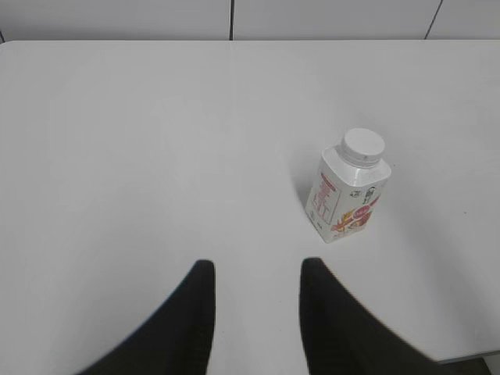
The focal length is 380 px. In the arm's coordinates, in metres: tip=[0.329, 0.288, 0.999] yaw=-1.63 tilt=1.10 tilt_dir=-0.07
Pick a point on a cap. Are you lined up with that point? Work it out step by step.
Cap: pixel (365, 145)
Spot straight below the gripper: below the image
Offset right in the image ≈ 0.104 m
Offset up in the image ≈ 0.202 m
Image right, in the arm's axes = (cos(yaw), sin(yaw)) = (cos(-1.63), sin(-1.63)) = (-0.059, -0.998)
Image up, in the arm's axes = (-sin(yaw), cos(yaw)) = (0.998, -0.059)
Move = offset right * image right + offset up * image up = 0.104 * (-0.059, -0.998) + 0.202 * (0.998, -0.059) = (0.195, -0.116) m
Goal = tip + move = (0.329, 0.288) + (0.195, -0.116) = (0.524, 0.172) m
Length of the move = sqrt(0.195^2 + (-0.116)^2) = 0.227 m
Lined up (within 0.02 m)? 0.227 >= 0.02, so no
